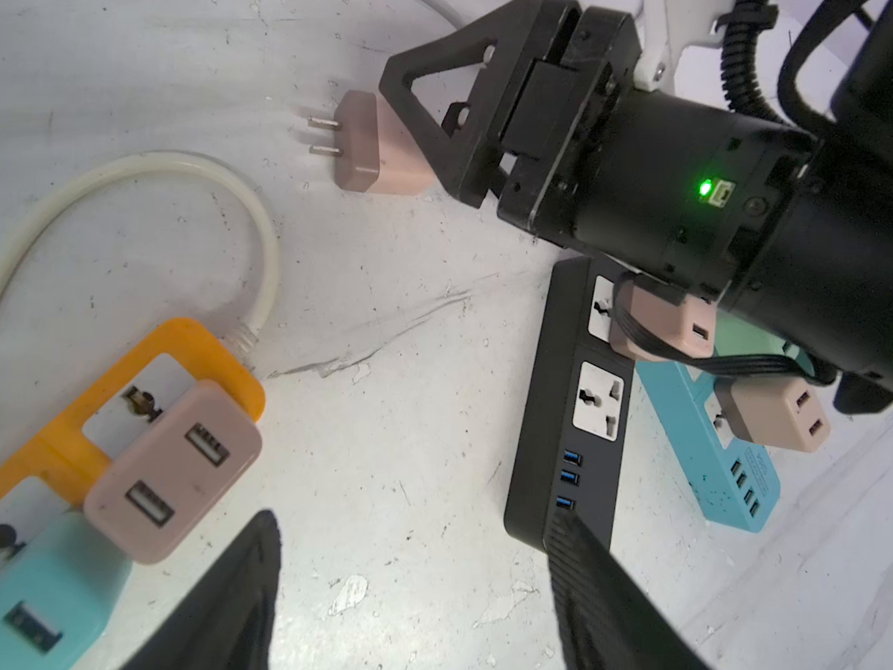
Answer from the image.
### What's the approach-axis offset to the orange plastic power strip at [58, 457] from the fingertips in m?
0.044

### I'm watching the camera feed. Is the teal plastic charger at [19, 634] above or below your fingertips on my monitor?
Below.

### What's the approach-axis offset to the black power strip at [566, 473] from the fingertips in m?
0.108

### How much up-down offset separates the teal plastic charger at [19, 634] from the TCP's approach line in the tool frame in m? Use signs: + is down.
0.024

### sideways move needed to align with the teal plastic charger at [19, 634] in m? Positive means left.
0.091

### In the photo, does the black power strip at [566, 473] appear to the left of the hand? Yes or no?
No.

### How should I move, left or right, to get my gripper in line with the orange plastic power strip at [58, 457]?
left

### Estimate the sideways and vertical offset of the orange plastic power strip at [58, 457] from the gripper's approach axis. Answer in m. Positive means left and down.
0.115, 0.022

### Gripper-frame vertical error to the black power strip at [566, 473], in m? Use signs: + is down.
0.103

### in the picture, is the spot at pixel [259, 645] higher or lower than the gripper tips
Lower.

